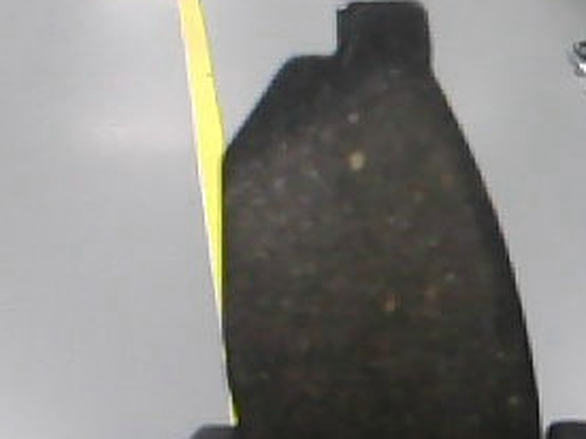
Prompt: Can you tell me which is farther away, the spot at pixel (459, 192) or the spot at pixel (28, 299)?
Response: spot at pixel (28, 299)

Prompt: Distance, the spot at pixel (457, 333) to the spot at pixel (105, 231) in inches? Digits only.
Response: 72.3

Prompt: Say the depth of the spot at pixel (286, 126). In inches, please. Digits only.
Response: 5.0

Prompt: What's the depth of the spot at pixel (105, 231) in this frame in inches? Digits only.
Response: 75.6

